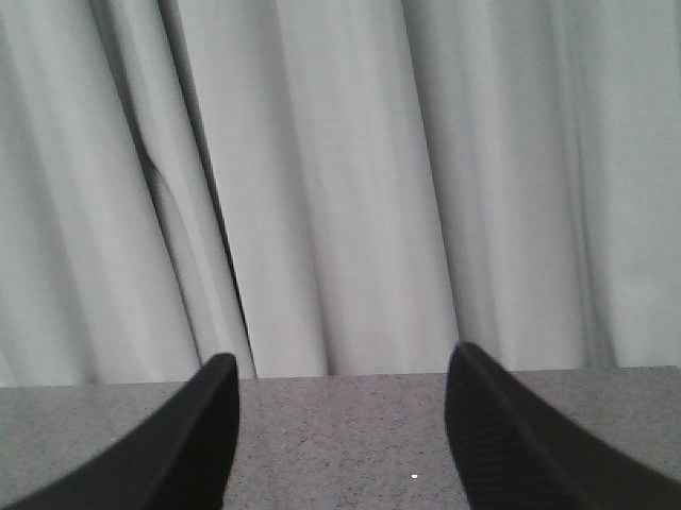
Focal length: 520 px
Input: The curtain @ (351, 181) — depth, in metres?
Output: approximately 0.598 m
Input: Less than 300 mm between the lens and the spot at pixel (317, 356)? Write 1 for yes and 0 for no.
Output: 0
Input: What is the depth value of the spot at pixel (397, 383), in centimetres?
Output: approximately 61.1 cm
